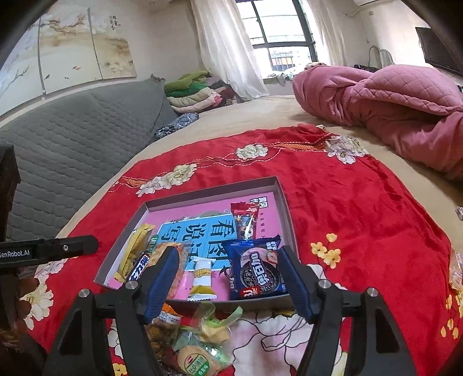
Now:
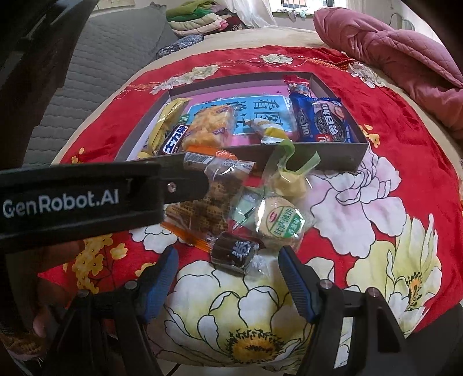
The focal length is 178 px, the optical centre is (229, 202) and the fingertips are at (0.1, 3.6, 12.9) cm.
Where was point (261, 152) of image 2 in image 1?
[189, 307]
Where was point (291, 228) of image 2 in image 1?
[201, 370]
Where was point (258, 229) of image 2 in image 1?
[179, 366]
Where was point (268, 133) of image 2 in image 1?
[196, 290]
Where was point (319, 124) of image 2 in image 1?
[246, 277]
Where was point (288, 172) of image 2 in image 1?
[211, 324]
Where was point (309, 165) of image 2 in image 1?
[231, 319]
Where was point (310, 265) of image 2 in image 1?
out of view
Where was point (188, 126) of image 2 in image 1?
[149, 258]
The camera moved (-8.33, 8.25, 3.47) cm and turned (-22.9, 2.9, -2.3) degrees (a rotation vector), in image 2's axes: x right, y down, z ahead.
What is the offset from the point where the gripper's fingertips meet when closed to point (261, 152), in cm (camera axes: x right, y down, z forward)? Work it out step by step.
In image 1: (189, 307)
Lens distortion: too large to triangulate
Depth ≈ 15.8 cm
Right of the camera ≈ 3.0 cm
Down from the camera ≈ -4.6 cm
From the fingertips = (right, down, depth) - fingertips = (3.0, -4.6, 15.8) - (0.1, 3.6, 12.9) = (2.9, -8.2, 2.9) cm
If I closed now, would that point be between the fingertips? no
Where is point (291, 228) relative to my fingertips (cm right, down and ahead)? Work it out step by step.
In image 1: (201, 370)
Lens distortion: too large to triangulate
Depth ≈ 12.3 cm
Right of the camera ≈ 4.5 cm
Down from the camera ≈ 1.9 cm
From the fingertips = (right, down, depth) - fingertips = (4.5, 1.9, 12.3) - (0.1, 3.6, 12.9) = (4.4, -1.7, -0.6) cm
If I closed now, would that point be between the fingertips? no
